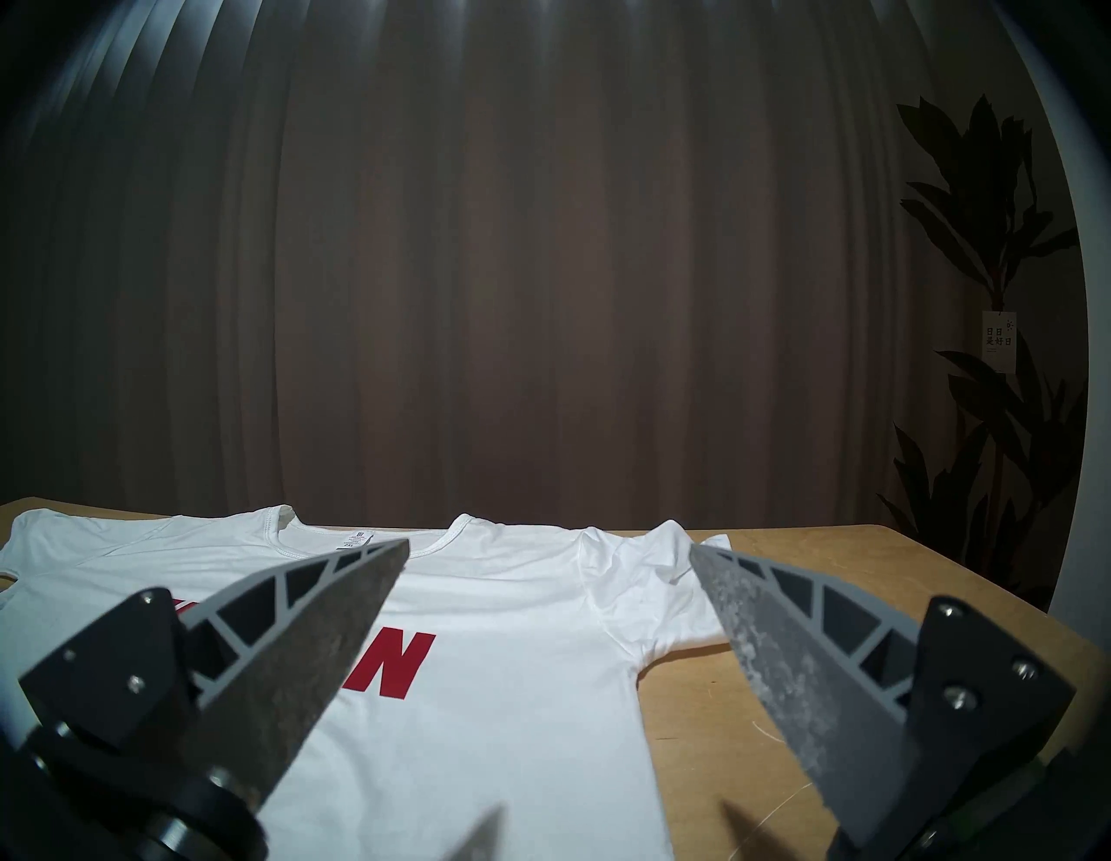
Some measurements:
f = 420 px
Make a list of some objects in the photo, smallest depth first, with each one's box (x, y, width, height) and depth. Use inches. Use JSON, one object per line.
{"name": "white t-shirt", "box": [0, 506, 724, 355], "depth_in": 8.9}
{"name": "dark leafy plant", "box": [878, 424, 110, 138], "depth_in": 32.9}
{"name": "grey curtain", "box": [0, 0, 963, 528], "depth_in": 38.3}

